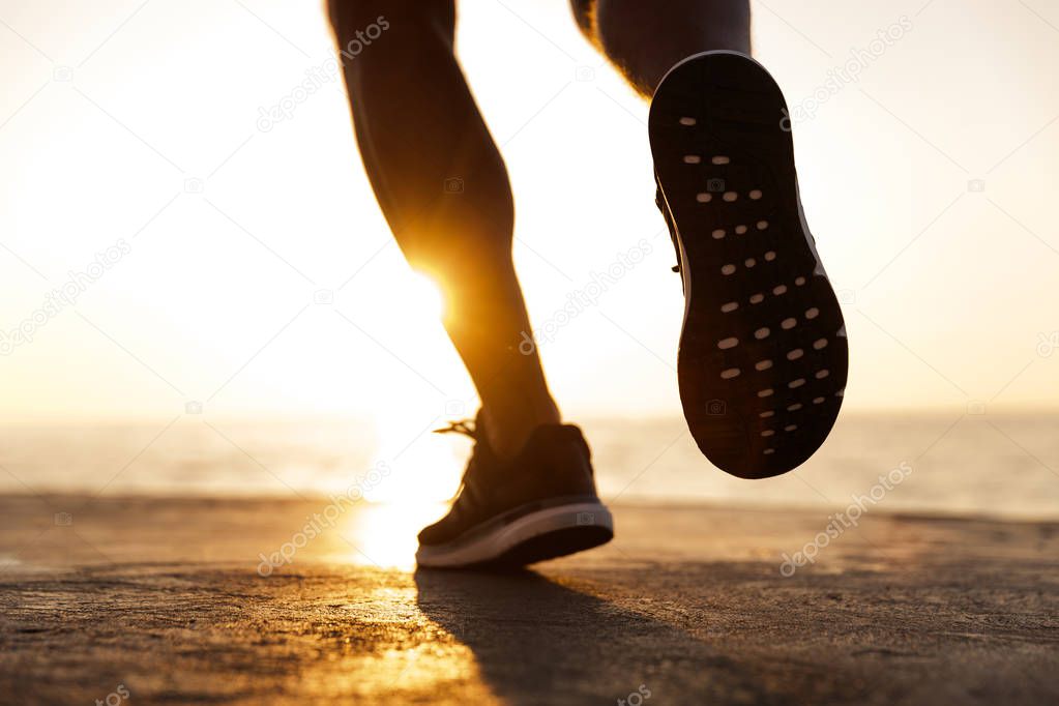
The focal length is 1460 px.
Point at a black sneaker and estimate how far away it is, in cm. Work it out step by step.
Location: (744, 271)
Edges: (709, 52), (776, 474)
Span in pixels = √((776 - 709)² + (474 - 52)²) = 427 px
Real span ≈ 28.5 cm
Distance from the camera = focal length · real span / span in pixels = 1460 · 28.5 / 427 = 97.4 cm
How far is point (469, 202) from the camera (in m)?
1.140
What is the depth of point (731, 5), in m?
1.024
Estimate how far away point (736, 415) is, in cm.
98.3
